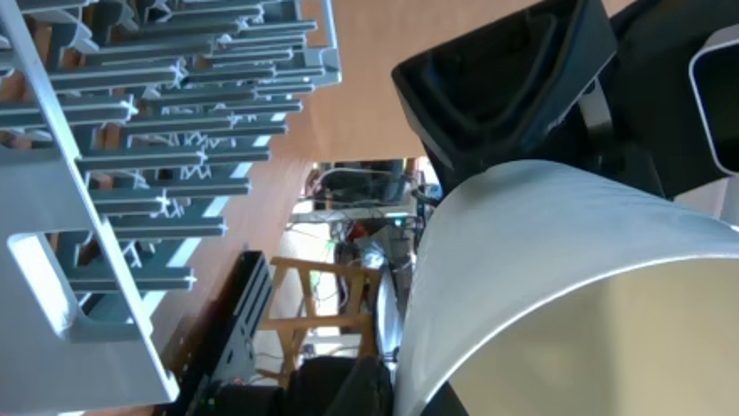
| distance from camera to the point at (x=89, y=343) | 267 millimeters. |
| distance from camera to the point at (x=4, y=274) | 248 millimeters. |
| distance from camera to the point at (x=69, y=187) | 221 millimeters. |
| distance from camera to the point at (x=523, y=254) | 72 millimeters. |
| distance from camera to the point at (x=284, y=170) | 799 millimeters. |
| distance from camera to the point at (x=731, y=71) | 161 millimeters. |
